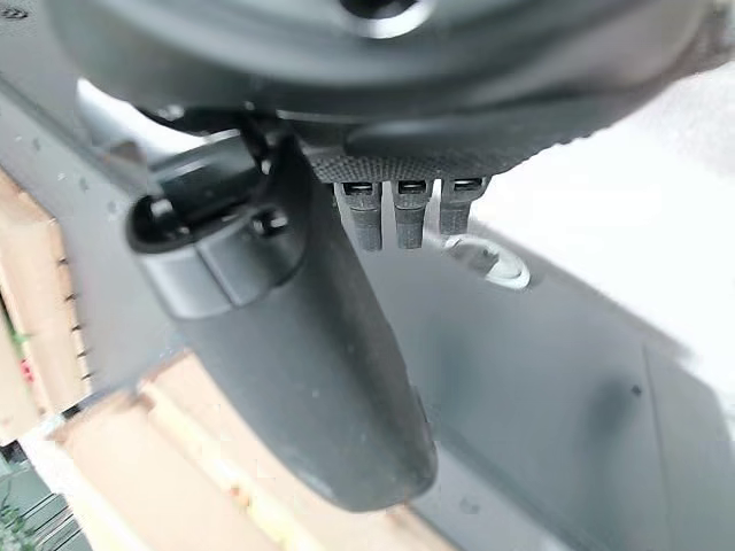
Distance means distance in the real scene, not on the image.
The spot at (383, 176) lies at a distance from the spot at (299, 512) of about 11.4 inches.
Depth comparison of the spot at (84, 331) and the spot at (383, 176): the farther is the spot at (84, 331).
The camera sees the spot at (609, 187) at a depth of 17.8 inches.
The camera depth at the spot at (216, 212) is 2.2 inches.
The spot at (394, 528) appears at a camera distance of 11.1 inches.
